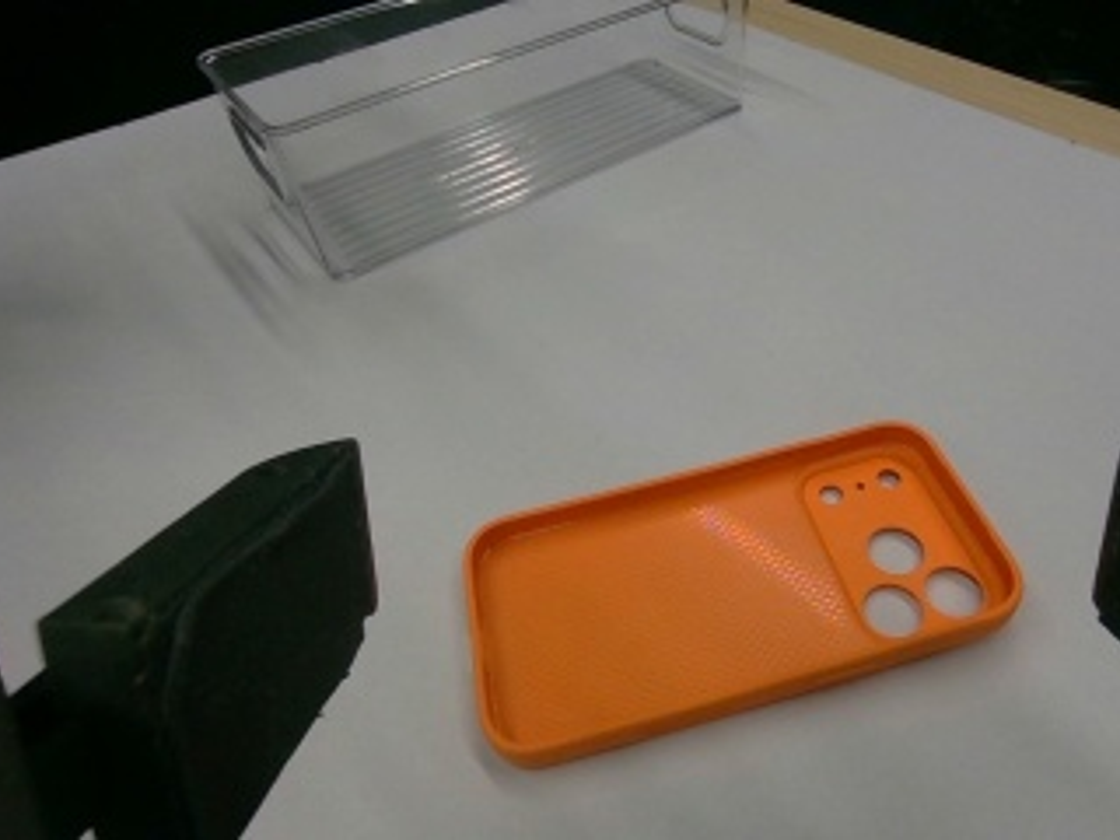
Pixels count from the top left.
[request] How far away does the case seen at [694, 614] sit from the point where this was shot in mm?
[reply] Looks like 223 mm.
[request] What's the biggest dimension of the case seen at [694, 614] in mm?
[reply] 156 mm, roughly.
